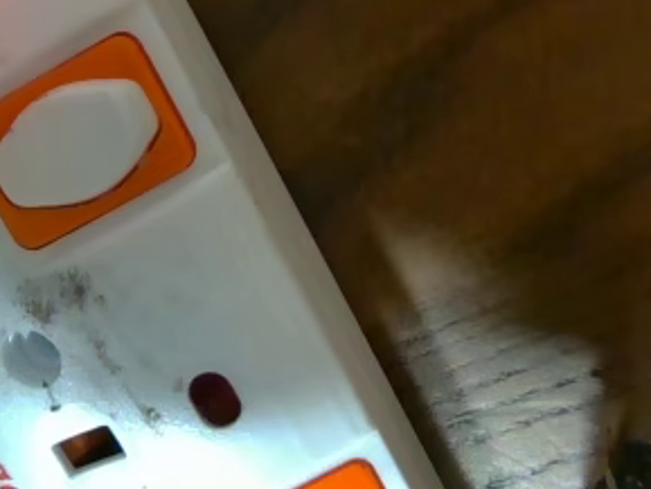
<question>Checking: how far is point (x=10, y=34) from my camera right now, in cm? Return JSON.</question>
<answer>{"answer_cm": 6.8}</answer>
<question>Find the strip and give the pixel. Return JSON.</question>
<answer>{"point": [170, 381]}</answer>
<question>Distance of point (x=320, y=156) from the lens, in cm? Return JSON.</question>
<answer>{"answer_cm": 9.2}</answer>
